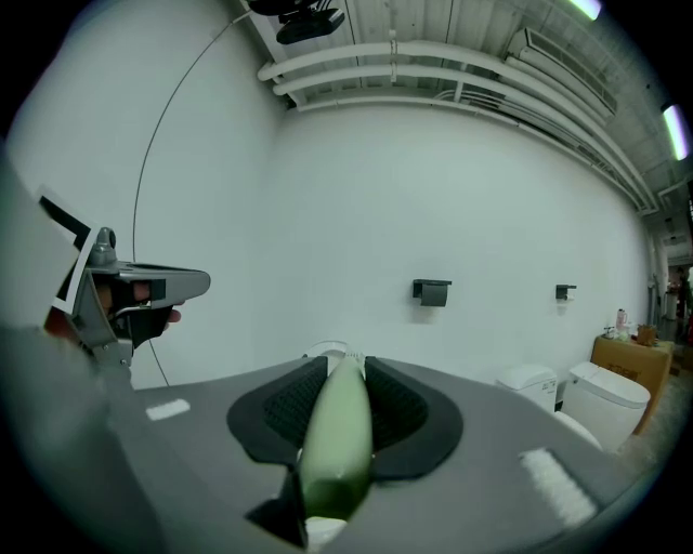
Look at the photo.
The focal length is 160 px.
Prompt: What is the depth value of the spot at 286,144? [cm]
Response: Maybe 104.4 cm.

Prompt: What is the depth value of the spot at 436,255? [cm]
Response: Maybe 83.0 cm.

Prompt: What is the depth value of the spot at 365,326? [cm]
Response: Maybe 87.8 cm.

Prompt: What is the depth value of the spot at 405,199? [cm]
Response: Maybe 87.4 cm.

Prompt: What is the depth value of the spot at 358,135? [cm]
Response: Maybe 94.8 cm.

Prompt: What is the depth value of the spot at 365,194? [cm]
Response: Maybe 91.8 cm.

